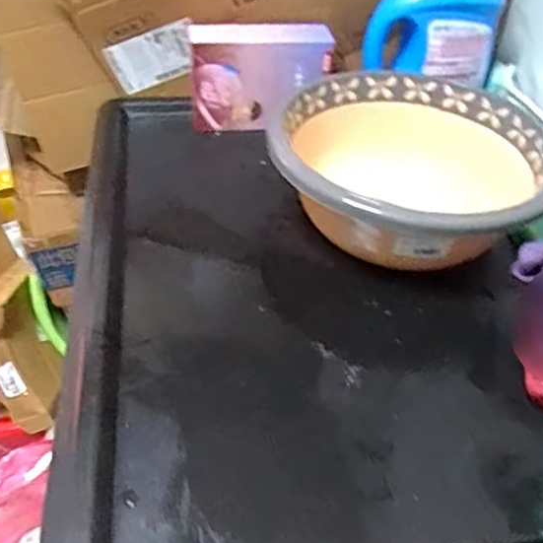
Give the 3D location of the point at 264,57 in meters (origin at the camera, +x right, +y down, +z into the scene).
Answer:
(-0.009, -0.273, 0.809)

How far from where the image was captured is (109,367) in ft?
1.808

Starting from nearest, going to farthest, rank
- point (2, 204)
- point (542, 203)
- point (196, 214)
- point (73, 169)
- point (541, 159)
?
point (542, 203) → point (541, 159) → point (196, 214) → point (73, 169) → point (2, 204)

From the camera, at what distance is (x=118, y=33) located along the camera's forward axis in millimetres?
843

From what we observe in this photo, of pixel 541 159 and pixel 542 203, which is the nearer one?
pixel 542 203

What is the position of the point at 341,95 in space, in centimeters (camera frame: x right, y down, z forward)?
(8.7, -21.9, 78.4)

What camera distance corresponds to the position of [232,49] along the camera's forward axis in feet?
2.641

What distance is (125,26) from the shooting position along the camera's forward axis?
2.743ft

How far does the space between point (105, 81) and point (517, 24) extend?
0.604 m

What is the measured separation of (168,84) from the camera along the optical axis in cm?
91.1

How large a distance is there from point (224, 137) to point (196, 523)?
564 millimetres

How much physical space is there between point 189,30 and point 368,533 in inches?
25.68

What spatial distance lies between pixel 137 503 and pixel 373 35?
63.7 centimetres

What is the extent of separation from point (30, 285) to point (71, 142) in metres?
0.296

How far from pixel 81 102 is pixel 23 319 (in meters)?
0.443

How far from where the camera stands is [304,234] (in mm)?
733

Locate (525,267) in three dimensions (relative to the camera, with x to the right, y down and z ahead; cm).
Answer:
(23.1, -0.4, 56.9)

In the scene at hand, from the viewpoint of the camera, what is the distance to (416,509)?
0.483 meters

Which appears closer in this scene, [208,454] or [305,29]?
[208,454]

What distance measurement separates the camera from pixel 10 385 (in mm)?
1098

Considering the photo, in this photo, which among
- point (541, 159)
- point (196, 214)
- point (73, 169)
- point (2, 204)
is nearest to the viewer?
point (541, 159)

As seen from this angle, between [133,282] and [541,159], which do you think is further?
[133,282]

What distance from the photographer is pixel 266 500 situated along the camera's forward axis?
47.6 cm
